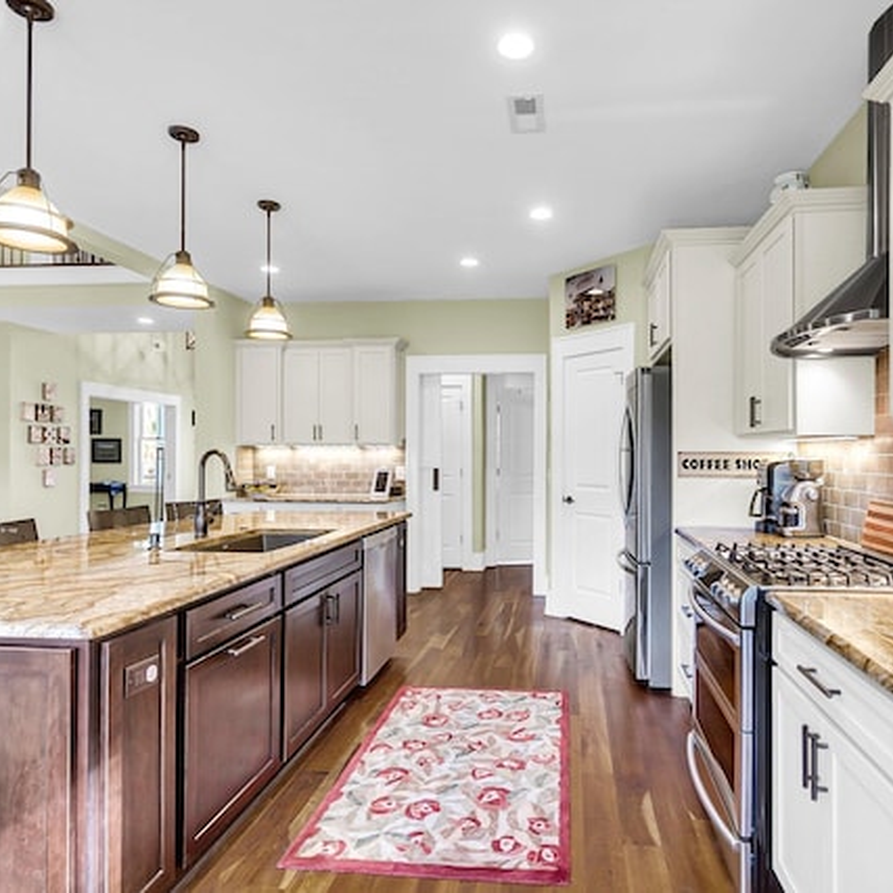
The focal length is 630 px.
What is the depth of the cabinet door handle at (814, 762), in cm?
148.5
